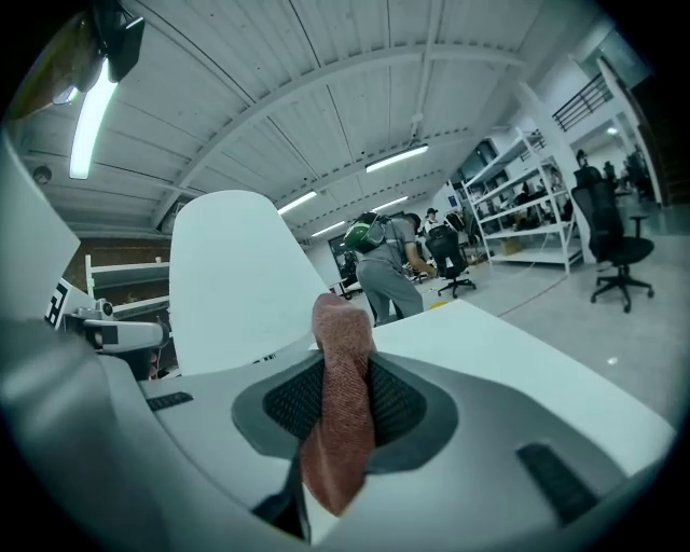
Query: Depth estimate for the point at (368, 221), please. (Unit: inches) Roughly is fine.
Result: 52 in.
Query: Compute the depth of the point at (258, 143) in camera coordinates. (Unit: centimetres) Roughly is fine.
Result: 166 cm.
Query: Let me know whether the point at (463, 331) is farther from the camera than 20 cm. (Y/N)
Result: Y.
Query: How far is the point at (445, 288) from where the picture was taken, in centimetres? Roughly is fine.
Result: 269 cm.
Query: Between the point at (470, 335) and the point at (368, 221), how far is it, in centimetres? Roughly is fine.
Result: 115 cm.
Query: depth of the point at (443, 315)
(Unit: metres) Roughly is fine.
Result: 0.49 m.
